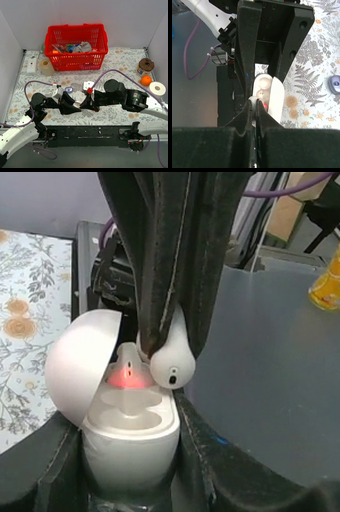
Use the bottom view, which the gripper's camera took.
For the log: distance between the white earbud at 173,365 and point 225,453?
roughly 3.4 cm
For the log: distance between point 297,476 and the charging case at 128,439?
roughly 46.2 cm
For the log: distance between point 168,324 and point 114,494?
roughly 4.5 cm
For the log: distance between point 131,426 and point 199,389?
roughly 46.9 cm
What is the distance between the camera and point 297,476?
Depth: 51.1 cm.
how much further back is the white earbud at 173,365 compared to the charging case at 128,439
I'd say 2.4 cm.
